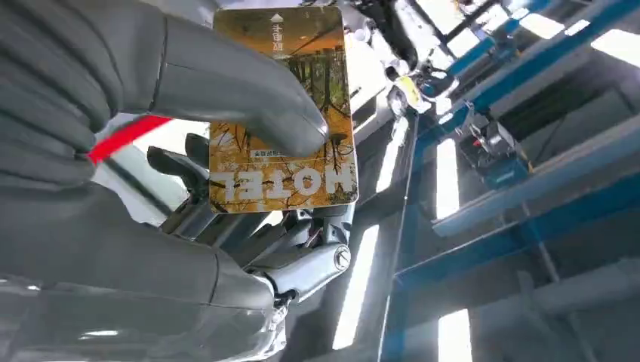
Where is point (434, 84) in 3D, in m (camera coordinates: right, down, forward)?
(0.732, -0.641, 2.096)

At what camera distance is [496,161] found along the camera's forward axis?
2.22 metres

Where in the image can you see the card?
(290,182)

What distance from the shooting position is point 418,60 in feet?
6.52

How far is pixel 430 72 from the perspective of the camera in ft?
6.79

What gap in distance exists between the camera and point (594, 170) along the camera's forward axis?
211.6cm

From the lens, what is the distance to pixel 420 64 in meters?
2.01

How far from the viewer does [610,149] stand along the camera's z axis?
6.611 ft

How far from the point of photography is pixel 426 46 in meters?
1.97

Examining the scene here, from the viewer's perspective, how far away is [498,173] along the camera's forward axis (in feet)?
7.18

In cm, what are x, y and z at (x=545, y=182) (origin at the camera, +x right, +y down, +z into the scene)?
(156.0, -0.9, 224.8)
